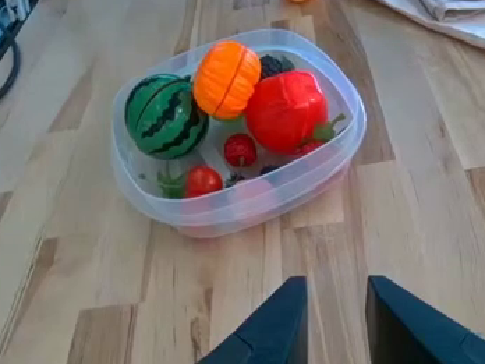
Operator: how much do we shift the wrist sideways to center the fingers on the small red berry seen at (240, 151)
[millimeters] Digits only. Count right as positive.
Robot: -53
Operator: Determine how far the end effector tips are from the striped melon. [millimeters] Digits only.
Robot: 232
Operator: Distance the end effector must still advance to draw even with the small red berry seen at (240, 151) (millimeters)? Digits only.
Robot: 215
